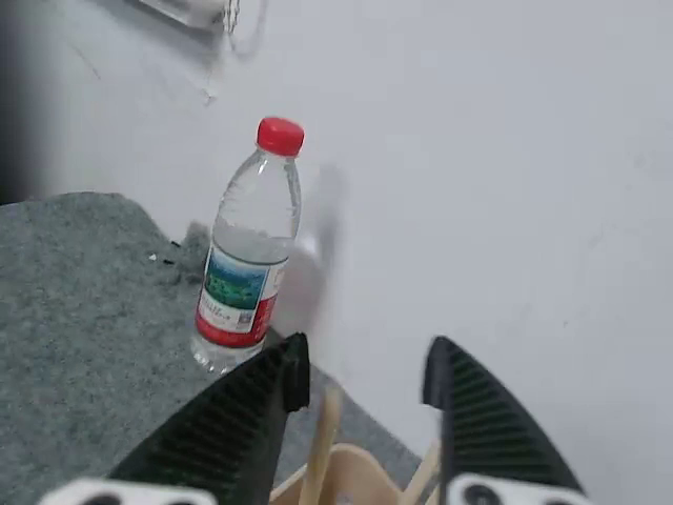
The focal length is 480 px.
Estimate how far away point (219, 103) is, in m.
0.437
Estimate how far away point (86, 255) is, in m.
0.471
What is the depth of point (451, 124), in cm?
31.8
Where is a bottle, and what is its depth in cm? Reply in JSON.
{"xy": [248, 253], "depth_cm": 33.2}
